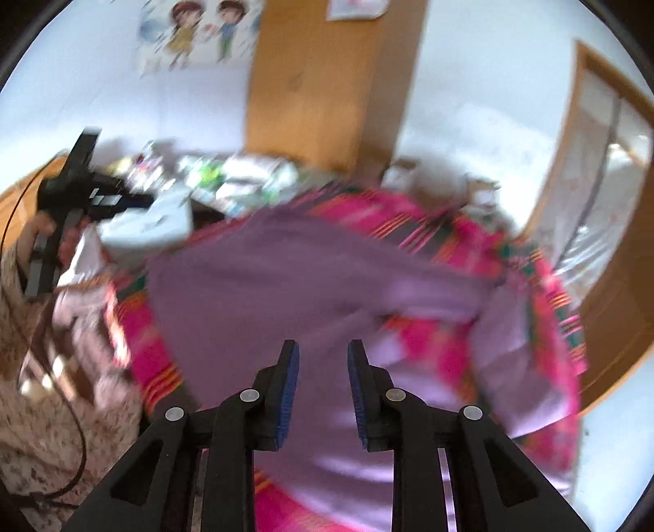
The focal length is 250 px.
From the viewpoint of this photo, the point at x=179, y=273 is 33 centimetres away.
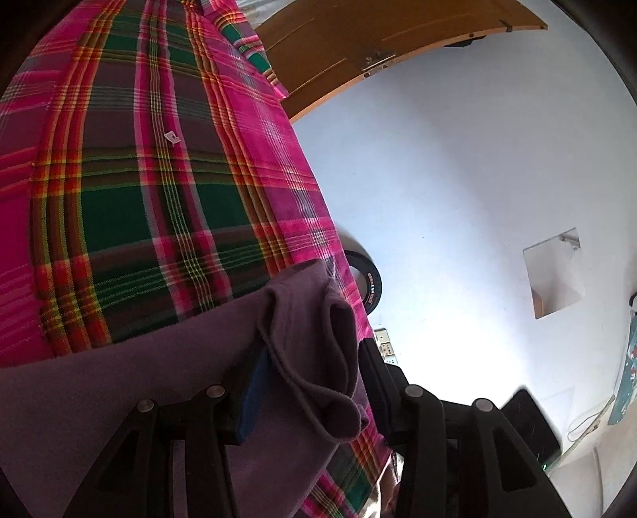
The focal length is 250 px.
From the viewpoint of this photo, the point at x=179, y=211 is 12 centimetres away.
